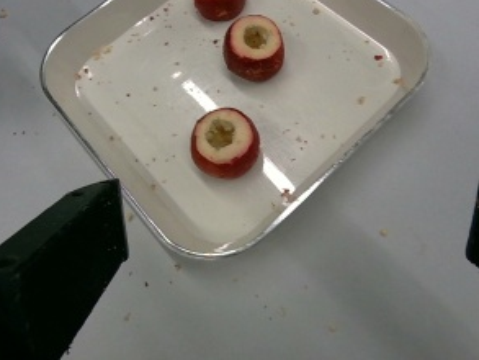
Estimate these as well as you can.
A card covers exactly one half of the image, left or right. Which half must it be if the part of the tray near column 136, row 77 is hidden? left
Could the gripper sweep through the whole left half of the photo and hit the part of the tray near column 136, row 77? yes
